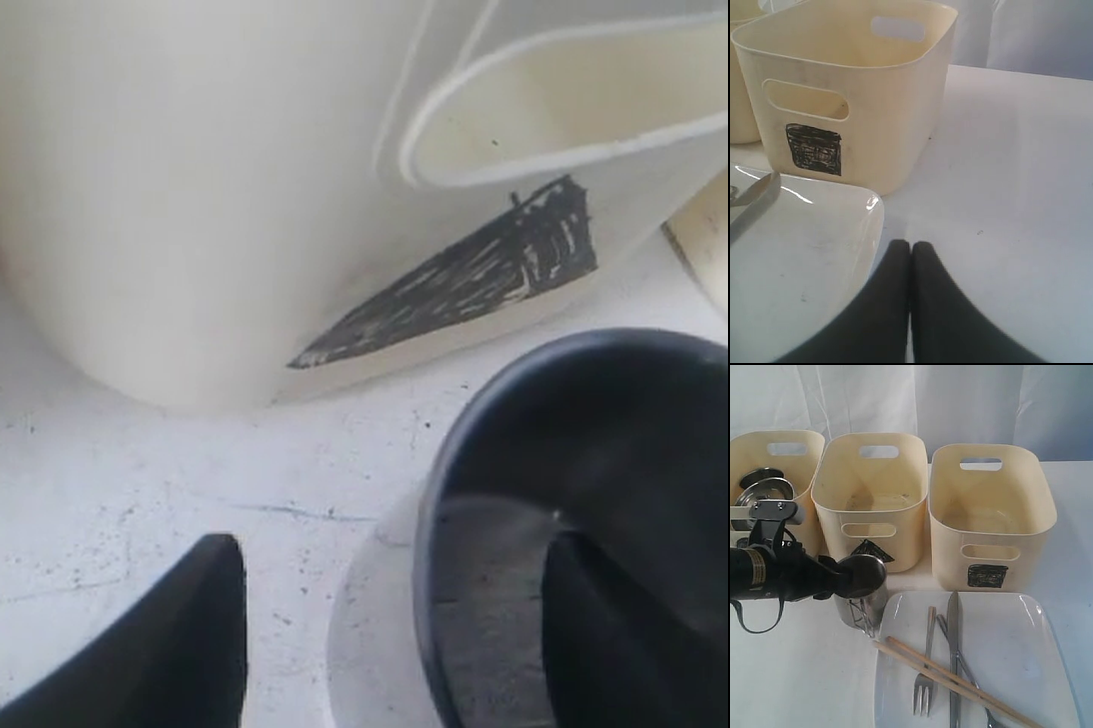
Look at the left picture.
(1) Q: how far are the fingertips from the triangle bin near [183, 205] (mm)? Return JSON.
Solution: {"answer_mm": 61}
